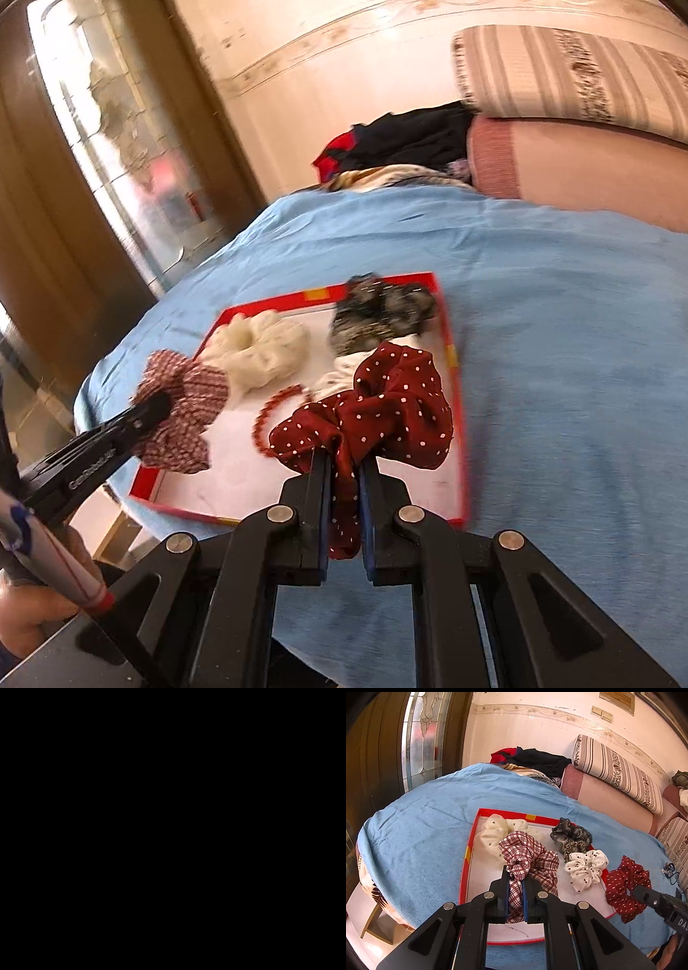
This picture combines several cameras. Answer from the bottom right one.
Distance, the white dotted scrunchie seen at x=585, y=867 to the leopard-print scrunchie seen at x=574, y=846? Looks like 2.4 in.
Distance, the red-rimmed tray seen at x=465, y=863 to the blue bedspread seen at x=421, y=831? Looks like 6.1 in.
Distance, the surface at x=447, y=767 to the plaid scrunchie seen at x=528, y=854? Looks like 43.9 in.
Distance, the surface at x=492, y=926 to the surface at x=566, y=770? Looks like 32.9 in.
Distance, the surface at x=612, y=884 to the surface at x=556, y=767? Looks like 30.8 in.
